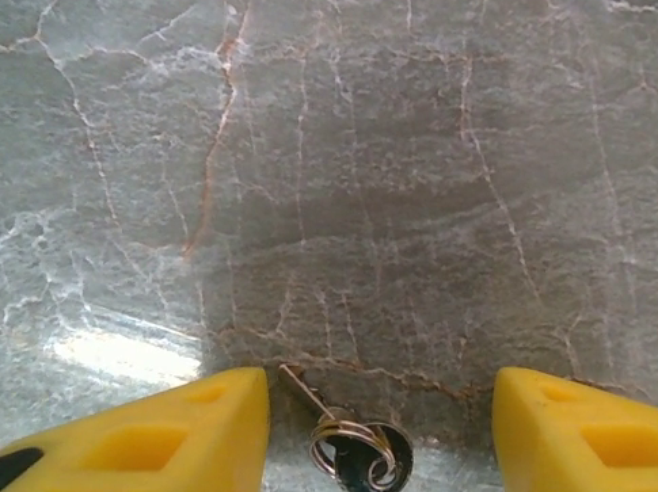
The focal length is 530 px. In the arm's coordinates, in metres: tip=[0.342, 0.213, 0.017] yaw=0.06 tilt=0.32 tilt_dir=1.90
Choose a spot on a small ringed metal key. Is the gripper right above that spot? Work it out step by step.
Small ringed metal key: at (358, 457)
Going straight down, the gripper lands at: (382, 390)
Offset right in the picture ~ -0.004 m
Offset up in the picture ~ -0.012 m
Picture right, in the arm's axes = (cos(yaw), sin(yaw)) = (cos(0.06), sin(0.06)) = (0.998, 0.060)
Picture up, in the arm's axes = (-sin(yaw), cos(yaw)) = (-0.060, 0.998)
Move = offset right * picture right + offset up * picture up = -0.004 * (0.998, 0.060) + (-0.012) * (-0.060, 0.998) = (-0.003, -0.012) m
Target = tip + move = (0.342, 0.213) + (-0.003, -0.012) = (0.339, 0.201) m
Distance to move = sqrt((-0.003)**2 + (-0.012)**2) = 0.012 m
Lined up (within 0.02 m)? 0.012 < 0.02, so yes
